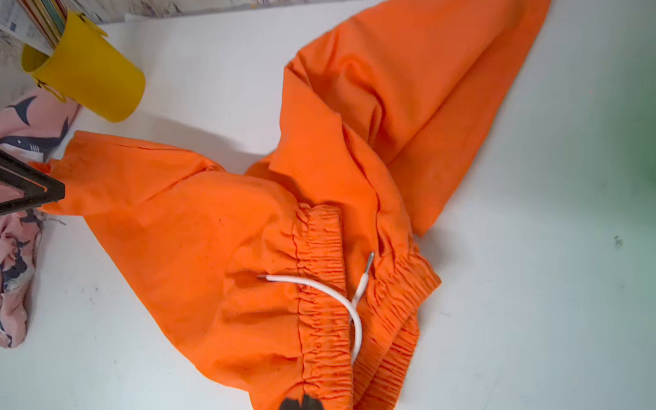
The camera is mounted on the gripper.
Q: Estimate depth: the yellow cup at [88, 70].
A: Approx. 414 millimeters
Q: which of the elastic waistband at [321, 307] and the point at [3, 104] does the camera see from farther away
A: The point at [3, 104]
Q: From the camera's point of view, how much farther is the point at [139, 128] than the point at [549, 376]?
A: Approx. 214 millimeters
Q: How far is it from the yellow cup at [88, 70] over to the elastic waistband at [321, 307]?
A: Approx. 439 millimeters
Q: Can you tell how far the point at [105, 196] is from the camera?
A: Approx. 336 millimeters
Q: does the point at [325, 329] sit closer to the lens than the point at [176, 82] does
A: Yes
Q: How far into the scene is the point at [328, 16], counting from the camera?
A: Approx. 407 millimeters
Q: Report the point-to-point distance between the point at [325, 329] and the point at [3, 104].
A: Approx. 703 millimeters
